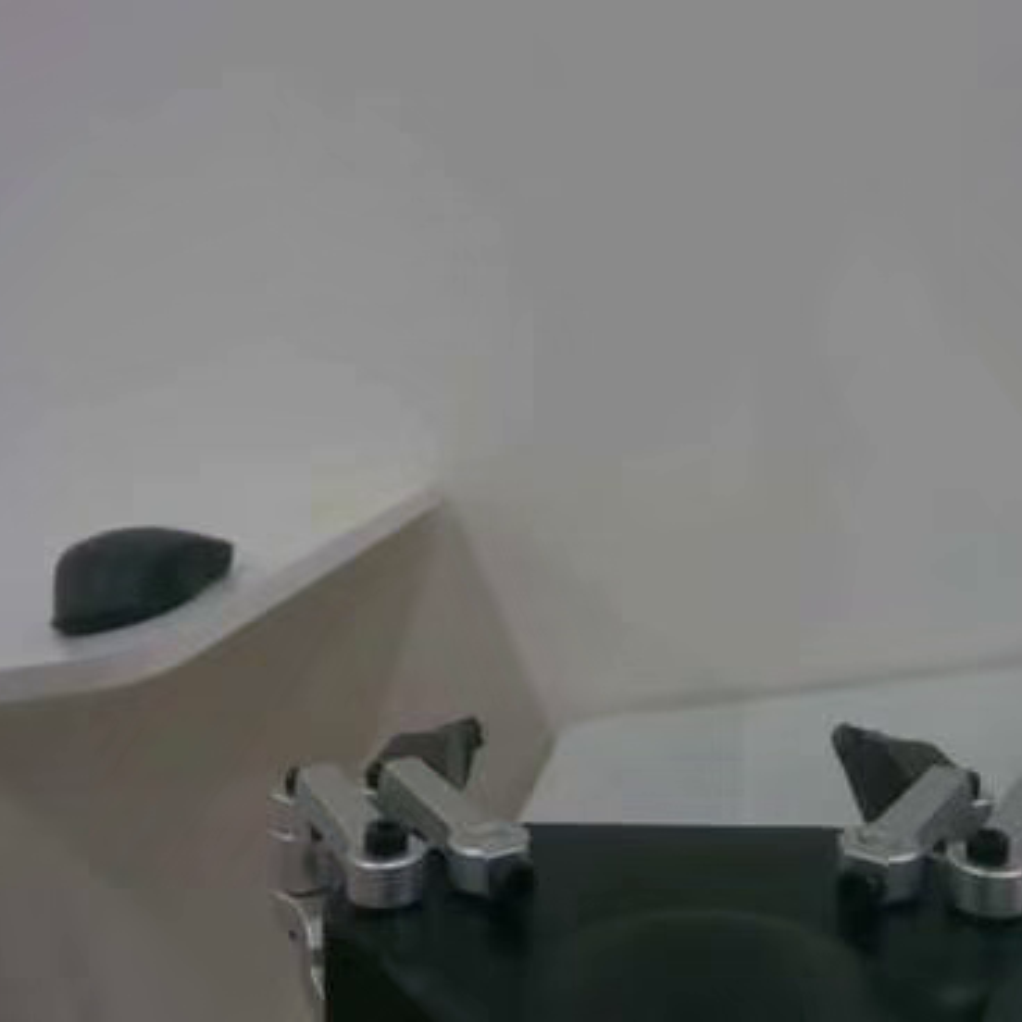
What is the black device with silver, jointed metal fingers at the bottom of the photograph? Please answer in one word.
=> Gripper
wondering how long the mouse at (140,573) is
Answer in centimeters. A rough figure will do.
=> About 9 centimetres.
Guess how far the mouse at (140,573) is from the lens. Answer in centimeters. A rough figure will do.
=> About 43 centimetres.
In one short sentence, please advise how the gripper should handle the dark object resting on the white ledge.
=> Grasp it gently by its sides and lift it clear of the ledge, taking care not to push it over the edge.
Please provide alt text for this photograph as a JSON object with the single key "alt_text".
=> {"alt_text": "View from a robot's gripper, with a dark, rounded object on a white ledge to the left and plain pale walls behind."}
